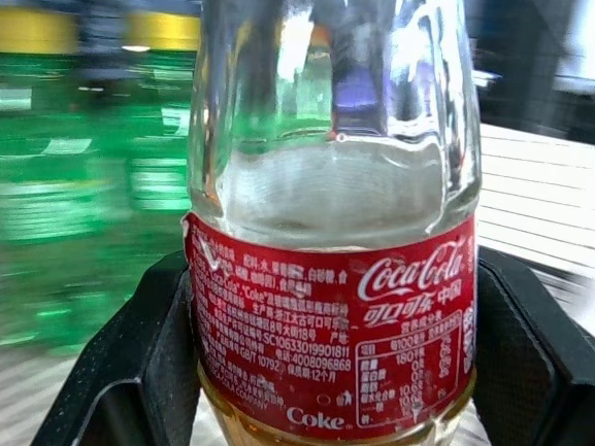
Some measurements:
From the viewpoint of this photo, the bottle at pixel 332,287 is 57 millimeters away.
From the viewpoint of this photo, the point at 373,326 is 59 millimeters away.
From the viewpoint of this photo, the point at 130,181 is 191 millimeters away.
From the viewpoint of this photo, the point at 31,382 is 191 millimeters away.
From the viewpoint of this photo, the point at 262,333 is 62 millimeters away.
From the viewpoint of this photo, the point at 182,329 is 73 millimeters away.
